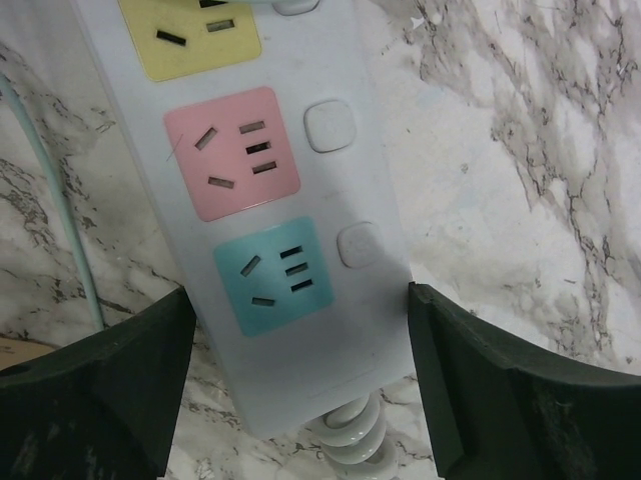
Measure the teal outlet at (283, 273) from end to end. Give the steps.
Real size ≈ 3.4 cm
Endpoints: (227, 293), (324, 260)
Size in the image = sqrt((324 - 227)^2 + (293 - 260)^2) = 102 px
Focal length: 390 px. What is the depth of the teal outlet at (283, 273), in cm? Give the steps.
Distance = focal length * real size / size in the image = 390 * 3.4 / 102 = 13.0 cm
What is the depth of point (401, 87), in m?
0.164
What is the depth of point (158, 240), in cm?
14.7
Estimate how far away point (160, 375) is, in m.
0.112
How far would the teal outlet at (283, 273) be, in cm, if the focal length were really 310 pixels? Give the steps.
Distance = focal length * real size / size in the image = 310 * 3.4 / 102 = 10.3 cm
